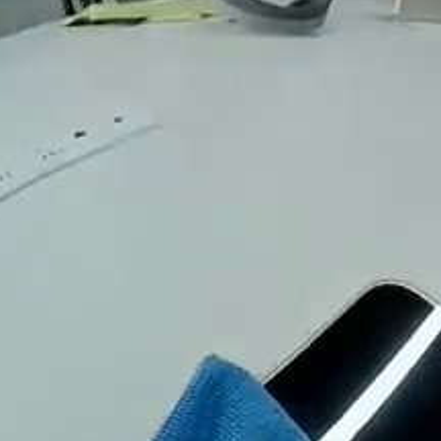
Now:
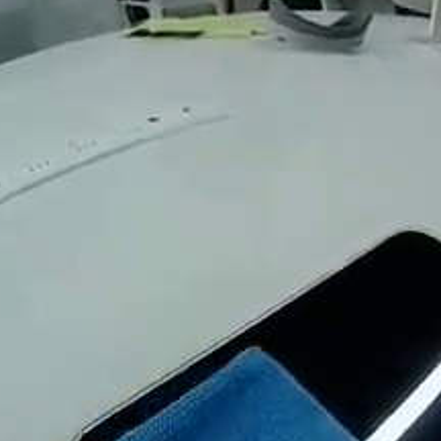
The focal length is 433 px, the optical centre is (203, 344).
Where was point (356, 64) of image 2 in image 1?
[313, 48]
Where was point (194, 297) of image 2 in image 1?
[118, 401]
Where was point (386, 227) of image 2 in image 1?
[356, 276]
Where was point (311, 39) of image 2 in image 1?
[265, 21]
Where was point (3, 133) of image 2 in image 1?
out of view
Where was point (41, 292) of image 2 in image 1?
out of view
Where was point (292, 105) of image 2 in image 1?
[243, 105]
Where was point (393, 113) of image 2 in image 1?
[359, 109]
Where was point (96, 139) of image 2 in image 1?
[15, 165]
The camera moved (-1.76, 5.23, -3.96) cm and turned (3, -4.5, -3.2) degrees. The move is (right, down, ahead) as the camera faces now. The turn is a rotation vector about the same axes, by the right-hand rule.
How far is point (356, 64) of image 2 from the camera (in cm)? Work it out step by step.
In image 1: (313, 48)
Lens distortion: too large to triangulate
Estimated depth: about 50.5 cm
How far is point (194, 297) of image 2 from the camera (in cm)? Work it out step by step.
In image 1: (118, 401)
Lens distortion: small
Corrected for the turn = (118, 401) rotated by (-3, 4.5, 3.2) degrees = (149, 419)
Shift in y = 419 - 297 = 122 px
Pixels from centre = 419 - 344 = 75 px
Depth = (focal length * move down - pixels from centre * move ahead) / shift = (433 * 5.23 - 75 * (-3.96)) / 122 = (2264.59 - (-297)) / 122 = 2561.59 / 122 = 21.0 cm
